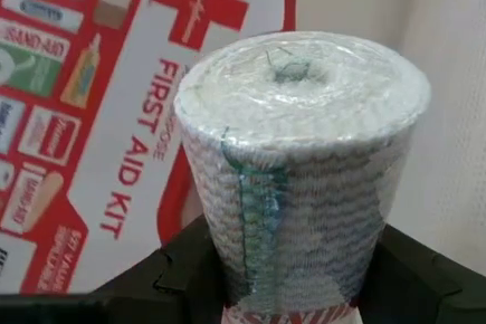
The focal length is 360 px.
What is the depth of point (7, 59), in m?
0.182
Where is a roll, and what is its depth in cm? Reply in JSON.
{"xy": [303, 102], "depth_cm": 6.3}
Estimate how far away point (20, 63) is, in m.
0.183
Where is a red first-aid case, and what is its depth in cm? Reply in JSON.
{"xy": [47, 184], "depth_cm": 17.9}
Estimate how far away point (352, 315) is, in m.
0.093
